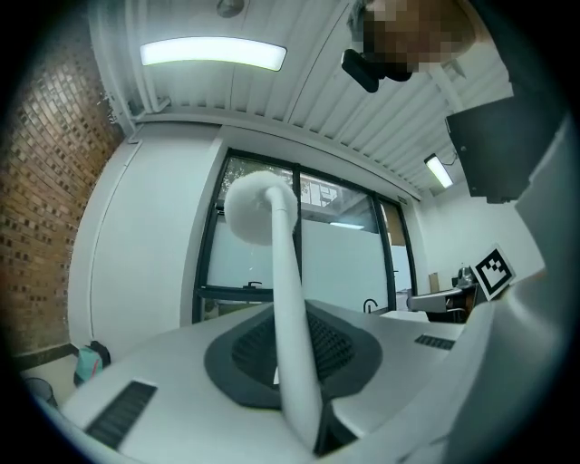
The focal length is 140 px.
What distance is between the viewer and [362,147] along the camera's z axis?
2.973 m

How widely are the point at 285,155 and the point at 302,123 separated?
805 millimetres

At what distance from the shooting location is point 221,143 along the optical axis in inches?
82.22

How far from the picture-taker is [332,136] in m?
2.809

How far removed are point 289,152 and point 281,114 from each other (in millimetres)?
836

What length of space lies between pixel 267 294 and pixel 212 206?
1.601m

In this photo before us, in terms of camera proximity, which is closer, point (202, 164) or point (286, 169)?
point (202, 164)

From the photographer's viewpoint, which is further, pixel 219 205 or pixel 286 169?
pixel 286 169

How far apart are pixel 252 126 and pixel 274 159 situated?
838 millimetres

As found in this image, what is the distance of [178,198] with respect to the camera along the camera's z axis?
1.563 meters

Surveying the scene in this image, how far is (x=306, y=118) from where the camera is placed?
2.393 metres

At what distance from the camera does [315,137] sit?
2.669 meters

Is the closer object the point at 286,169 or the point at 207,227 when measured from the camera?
the point at 207,227

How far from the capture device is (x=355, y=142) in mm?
2875

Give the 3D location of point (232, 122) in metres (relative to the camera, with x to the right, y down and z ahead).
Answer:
(-1.154, -2.107, 2.089)

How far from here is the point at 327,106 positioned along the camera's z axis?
208.9cm

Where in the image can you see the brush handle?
[287,317]

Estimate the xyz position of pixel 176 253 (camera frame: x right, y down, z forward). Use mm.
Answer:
(-1434, 262, 1379)
